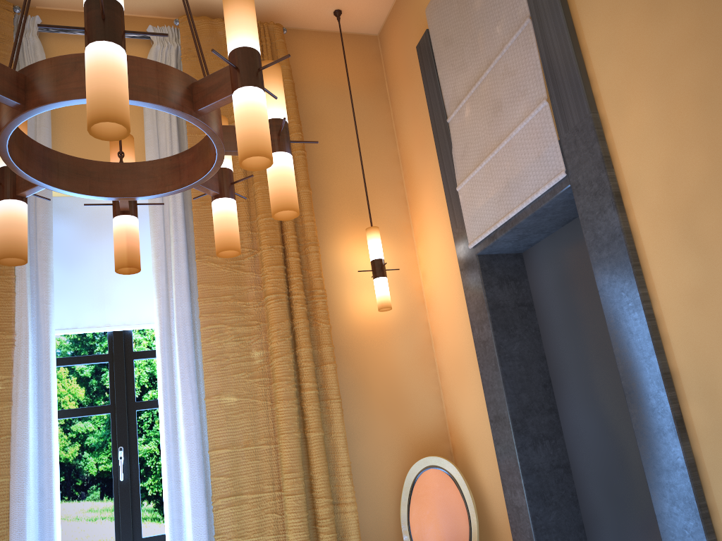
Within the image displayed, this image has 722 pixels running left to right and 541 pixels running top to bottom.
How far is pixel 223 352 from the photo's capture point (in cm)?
349

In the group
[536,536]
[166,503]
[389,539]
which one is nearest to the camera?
[536,536]

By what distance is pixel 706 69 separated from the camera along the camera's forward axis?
2.01 metres

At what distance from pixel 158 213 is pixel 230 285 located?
0.61 meters

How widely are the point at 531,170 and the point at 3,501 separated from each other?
293 centimetres

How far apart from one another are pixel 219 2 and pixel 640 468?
3696mm

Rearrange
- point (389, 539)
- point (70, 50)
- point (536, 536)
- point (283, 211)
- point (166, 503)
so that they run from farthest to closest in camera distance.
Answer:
1. point (70, 50)
2. point (389, 539)
3. point (166, 503)
4. point (536, 536)
5. point (283, 211)

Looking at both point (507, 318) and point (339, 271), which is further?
point (339, 271)

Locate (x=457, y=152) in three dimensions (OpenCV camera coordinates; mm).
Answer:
(544, -741, 3530)

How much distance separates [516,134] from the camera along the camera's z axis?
2949mm

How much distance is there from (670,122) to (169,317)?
8.69 ft

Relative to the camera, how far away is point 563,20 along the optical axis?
2.61m

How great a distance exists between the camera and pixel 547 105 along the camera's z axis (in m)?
2.72

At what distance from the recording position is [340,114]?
4.37 meters

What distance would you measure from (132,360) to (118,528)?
0.93m

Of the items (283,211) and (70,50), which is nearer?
(283,211)

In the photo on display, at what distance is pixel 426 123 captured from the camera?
3987 mm

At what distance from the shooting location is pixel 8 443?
3.05m

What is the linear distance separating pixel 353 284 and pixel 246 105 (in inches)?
97.9

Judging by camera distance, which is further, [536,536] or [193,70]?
[193,70]

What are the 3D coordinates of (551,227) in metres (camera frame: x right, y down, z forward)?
(0.95, -0.28, 3.13)

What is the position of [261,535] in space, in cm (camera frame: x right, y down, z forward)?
(-52, 132, 328)

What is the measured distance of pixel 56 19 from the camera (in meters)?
3.95
